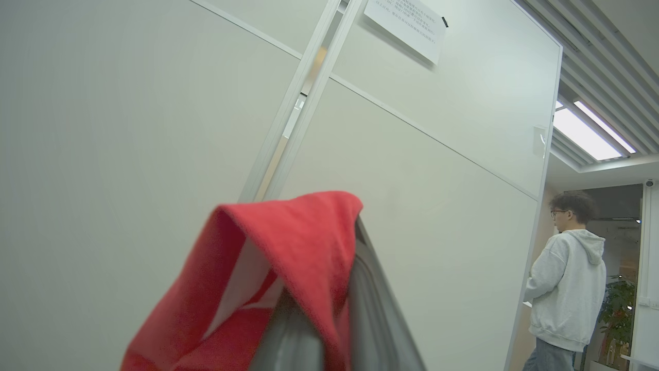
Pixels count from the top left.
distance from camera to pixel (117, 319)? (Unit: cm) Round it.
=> 51
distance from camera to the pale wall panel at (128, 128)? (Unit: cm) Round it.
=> 55
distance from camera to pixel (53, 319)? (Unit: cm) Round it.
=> 48
